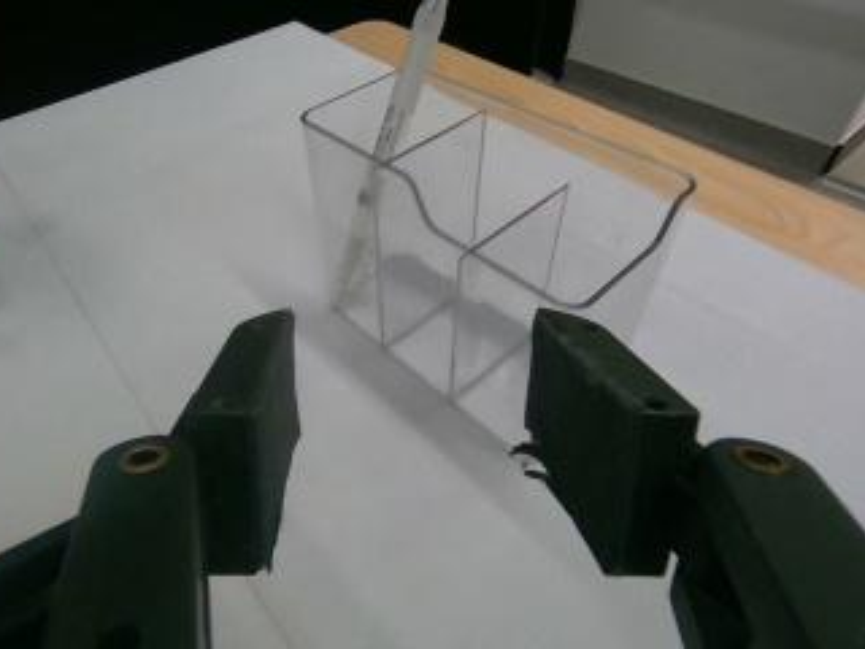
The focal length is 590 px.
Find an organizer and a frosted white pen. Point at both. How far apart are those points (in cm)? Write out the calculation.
Organizer: at (479, 171), depth ≈ 24.0 cm
Frosted white pen: at (406, 79), depth ≈ 23.6 cm
Offset across the image ≈ 4.7 cm
Depth offset = 24.0 − 23.6 = 0.4 cm
Distance = √(offset across the image² + depth offset²) = √(4.7² + 0.4²) = 4.7 cm
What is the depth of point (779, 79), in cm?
136.9
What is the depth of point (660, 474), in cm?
7.1
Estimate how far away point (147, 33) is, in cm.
88.5
